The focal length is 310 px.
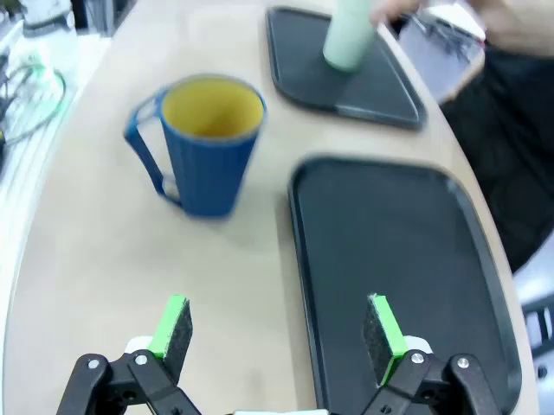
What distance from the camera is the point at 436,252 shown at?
1.102 feet

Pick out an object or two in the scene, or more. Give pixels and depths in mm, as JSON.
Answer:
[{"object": "dark blue mug", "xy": [209, 143], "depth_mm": 195}, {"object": "tall pale mint-green tumbler", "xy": [348, 36], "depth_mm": 437}]

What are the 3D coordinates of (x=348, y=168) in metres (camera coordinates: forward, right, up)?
(0.369, 0.085, 0.056)

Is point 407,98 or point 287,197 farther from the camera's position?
point 407,98

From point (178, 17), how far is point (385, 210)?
508 millimetres

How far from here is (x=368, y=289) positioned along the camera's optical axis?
0.295 m

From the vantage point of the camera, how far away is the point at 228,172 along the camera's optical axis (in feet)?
0.756

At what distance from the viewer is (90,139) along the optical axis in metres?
0.318

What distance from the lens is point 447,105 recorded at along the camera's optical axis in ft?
1.869

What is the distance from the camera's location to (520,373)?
0.844 ft

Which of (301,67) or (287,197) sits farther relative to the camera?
(301,67)

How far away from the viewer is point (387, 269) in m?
0.310

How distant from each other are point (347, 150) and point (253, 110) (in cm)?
18.7

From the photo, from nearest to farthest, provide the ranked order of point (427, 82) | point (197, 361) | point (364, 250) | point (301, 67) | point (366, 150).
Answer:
point (197, 361)
point (364, 250)
point (366, 150)
point (301, 67)
point (427, 82)

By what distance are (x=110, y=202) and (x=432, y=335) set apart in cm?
35.7

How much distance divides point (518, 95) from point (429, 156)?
0.184 m

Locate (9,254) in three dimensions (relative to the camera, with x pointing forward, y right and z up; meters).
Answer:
(0.357, -0.421, -0.063)

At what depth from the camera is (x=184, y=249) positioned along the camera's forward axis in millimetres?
279
